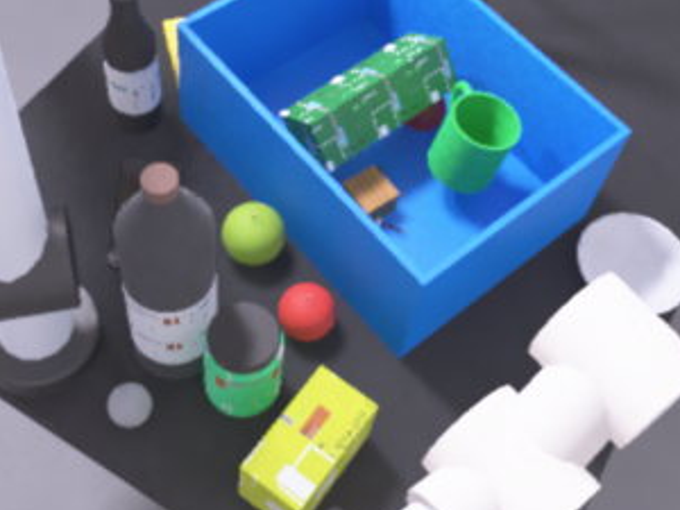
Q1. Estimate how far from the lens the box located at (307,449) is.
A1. Judging by eye, the box located at (307,449) is 950 mm from the camera.

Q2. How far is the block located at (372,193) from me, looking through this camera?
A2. The distance from the camera to the block located at (372,193) comes out to 1151 mm.

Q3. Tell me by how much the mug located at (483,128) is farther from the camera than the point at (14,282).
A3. Depth-wise, the mug located at (483,128) exceeds the point at (14,282) by 279 mm.

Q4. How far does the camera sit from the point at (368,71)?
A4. The image puts the point at (368,71) at a depth of 1135 mm.

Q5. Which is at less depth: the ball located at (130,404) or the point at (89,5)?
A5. In the comparison between the ball located at (130,404) and the point at (89,5), the closer to the camera is the ball located at (130,404).

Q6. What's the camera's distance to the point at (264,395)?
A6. Along the camera's viewing axis, the point at (264,395) is 1011 mm out.

